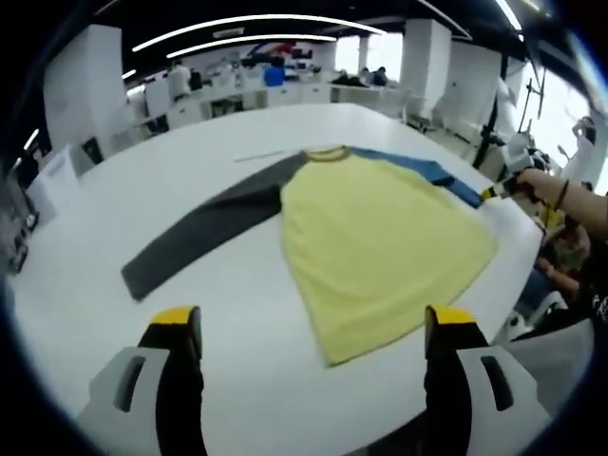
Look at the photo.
Input: If you measured straight from the surface at (417, 233) to the surface at (288, 131) with a ruler, what would you get? A rough figure will do. Say it as you would aloud.
Output: Fifty-two centimetres.
Input: Compare the depth of the surface at (456, 292) and the surface at (417, 233). Which is farther?
Output: The surface at (417, 233).
Input: If you measured straight from the surface at (319, 279) to the surface at (182, 101) with a ruler, what would you get? A rough figure will do. Say it as you would aloud.
Output: Two hundred seventy-nine centimetres.
Input: i need the depth for the surface at (338, 225)
A rough figure will do. Say it as you would aloud.
Output: Thirty centimetres.
Input: Pick the nearer of the surface at (319, 279) and the surface at (288, 131).
Output: The surface at (319, 279).
Input: I want to know how far the surface at (457, 114) is from the camera. A rough figure will do. Say it as you would aloud.
Output: Three hundred five centimetres.
